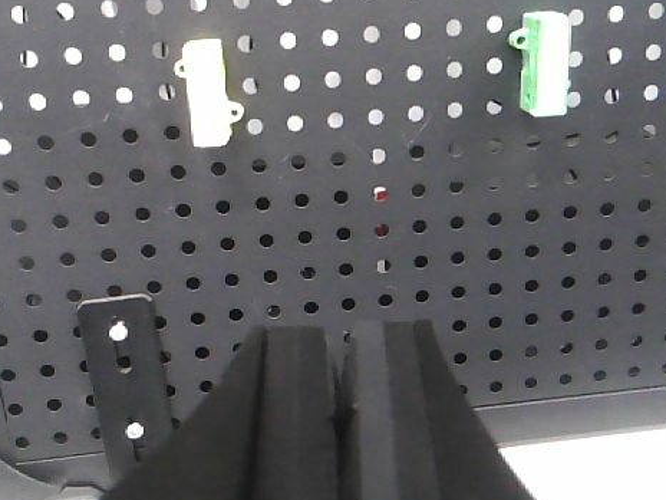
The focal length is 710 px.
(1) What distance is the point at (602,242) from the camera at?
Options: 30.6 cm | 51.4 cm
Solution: 30.6 cm
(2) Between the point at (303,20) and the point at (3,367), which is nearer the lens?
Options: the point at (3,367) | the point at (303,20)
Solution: the point at (303,20)
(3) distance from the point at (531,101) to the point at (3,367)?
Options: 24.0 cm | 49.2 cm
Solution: 24.0 cm
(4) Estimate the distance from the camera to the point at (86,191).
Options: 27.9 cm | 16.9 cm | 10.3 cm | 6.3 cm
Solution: 27.9 cm
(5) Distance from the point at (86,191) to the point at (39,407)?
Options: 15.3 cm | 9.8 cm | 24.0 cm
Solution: 9.8 cm
